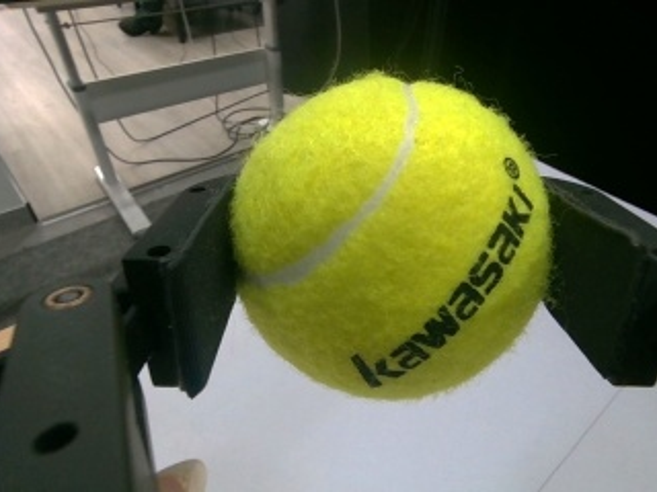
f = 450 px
> How far away does the spot at (487, 138) sit from the point where this was shot? In inches, please. Number only.
3.4
> From where the camera stands, is the spot at (292, 417) or the spot at (214, 76) closer?
spot at (292, 417)
> Which object has the greater depth, the spot at (122, 152) or the spot at (493, 335)?
spot at (122, 152)
> So how far away from us is the spot at (302, 244) in this picture? In inches, please. Number only.
3.4
